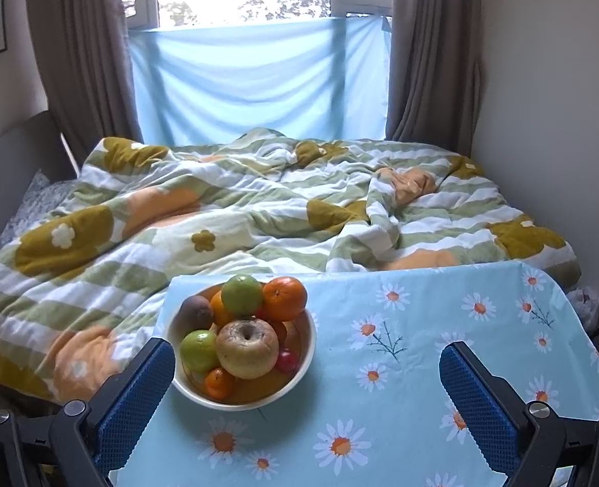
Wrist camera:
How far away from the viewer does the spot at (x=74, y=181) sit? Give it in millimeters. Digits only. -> 1067
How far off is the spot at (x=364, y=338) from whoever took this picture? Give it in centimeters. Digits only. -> 41.0
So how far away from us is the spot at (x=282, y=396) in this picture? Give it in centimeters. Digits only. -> 34.8
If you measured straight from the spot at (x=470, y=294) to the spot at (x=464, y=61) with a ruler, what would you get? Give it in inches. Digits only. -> 52.3
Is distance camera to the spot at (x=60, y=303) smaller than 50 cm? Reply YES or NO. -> NO
